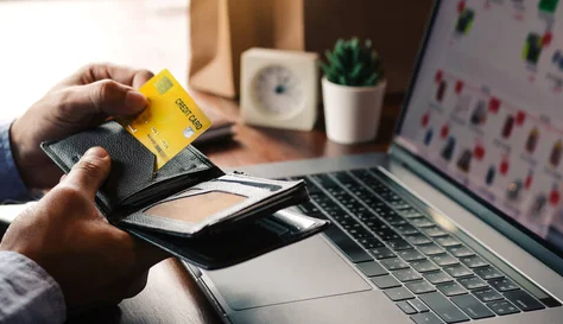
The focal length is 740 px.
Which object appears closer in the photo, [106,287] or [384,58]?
[106,287]

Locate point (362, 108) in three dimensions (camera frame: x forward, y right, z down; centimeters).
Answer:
(115, 13, -8)

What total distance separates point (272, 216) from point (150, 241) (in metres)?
0.11

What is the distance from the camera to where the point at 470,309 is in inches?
27.7

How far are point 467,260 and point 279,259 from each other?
20 cm

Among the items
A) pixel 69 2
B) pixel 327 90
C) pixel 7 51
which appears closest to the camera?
pixel 327 90

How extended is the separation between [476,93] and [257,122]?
0.40m

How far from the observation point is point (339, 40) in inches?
47.2

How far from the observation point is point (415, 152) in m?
1.04

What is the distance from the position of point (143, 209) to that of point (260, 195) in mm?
141

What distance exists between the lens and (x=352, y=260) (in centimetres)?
78

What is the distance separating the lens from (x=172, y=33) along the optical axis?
174cm

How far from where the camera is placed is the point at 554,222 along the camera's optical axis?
810 millimetres

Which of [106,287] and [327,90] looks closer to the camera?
[106,287]

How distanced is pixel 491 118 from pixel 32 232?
1.88 ft

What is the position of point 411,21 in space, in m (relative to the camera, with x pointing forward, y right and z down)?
(1.31, 0.23, -0.25)

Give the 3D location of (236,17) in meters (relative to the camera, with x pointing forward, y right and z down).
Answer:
(1.29, -0.08, -0.25)

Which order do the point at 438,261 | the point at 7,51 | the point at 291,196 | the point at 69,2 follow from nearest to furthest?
1. the point at 291,196
2. the point at 438,261
3. the point at 7,51
4. the point at 69,2

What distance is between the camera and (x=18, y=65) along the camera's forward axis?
4.86 ft

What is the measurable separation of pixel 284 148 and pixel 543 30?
1.40 ft

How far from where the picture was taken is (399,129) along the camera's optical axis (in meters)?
1.08

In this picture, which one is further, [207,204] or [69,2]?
[69,2]

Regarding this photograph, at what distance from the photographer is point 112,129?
2.75ft
